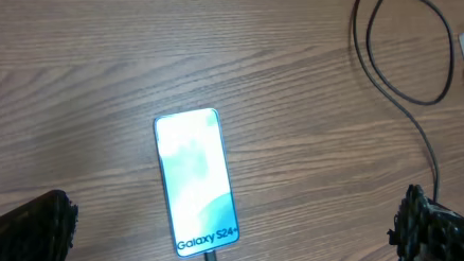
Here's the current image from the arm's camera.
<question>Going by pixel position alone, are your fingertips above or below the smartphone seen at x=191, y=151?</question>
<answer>below</answer>
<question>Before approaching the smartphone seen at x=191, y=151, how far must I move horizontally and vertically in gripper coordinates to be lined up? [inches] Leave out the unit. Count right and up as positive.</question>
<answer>(-2.2, -6.7)</answer>
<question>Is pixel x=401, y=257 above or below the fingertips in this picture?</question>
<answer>below</answer>
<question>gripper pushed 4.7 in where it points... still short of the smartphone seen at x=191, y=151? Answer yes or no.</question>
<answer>yes</answer>
